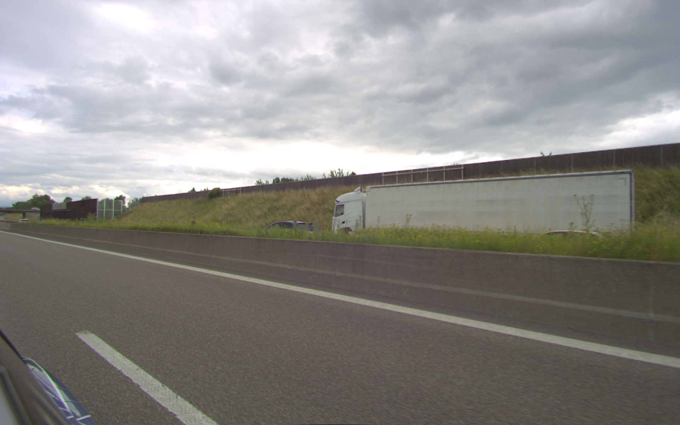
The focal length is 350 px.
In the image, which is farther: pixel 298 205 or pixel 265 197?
pixel 265 197

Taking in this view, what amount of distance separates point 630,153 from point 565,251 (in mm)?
32183

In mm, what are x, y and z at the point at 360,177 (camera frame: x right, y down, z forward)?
(3435, -4409, 47623)

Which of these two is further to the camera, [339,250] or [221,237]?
[221,237]

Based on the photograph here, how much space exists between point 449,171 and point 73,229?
34205 millimetres

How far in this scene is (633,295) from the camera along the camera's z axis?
4.27 metres

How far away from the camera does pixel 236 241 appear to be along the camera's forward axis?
396 inches

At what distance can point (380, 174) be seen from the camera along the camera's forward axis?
149 ft

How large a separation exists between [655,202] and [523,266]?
1339 centimetres

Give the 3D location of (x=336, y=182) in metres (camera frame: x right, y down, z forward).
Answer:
(0.21, -4.03, 50.49)

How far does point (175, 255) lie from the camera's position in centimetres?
1228

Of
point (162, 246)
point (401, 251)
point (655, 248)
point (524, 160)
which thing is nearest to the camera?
point (655, 248)

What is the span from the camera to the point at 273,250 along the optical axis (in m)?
8.91

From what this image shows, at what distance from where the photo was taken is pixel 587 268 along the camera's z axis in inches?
183

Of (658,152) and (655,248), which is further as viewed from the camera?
(658,152)

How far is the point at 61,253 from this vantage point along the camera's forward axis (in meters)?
15.6

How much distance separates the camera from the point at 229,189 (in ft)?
225

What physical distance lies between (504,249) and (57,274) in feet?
35.2

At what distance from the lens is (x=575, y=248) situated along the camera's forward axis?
506 cm

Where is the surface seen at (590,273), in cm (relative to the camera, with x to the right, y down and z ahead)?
(334, 79, 461)

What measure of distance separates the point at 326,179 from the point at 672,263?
158 feet

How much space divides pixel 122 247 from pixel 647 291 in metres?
17.7

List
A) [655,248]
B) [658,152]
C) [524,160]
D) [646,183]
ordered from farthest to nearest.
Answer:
[524,160]
[658,152]
[646,183]
[655,248]
